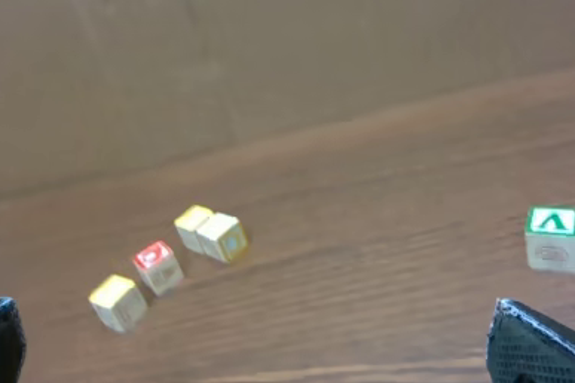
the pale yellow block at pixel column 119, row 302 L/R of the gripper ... left
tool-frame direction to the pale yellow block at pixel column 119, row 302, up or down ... down
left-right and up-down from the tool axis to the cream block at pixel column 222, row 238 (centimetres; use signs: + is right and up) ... (-3, -18)
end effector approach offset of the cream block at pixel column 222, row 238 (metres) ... 0.28
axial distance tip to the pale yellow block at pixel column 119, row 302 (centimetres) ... 23
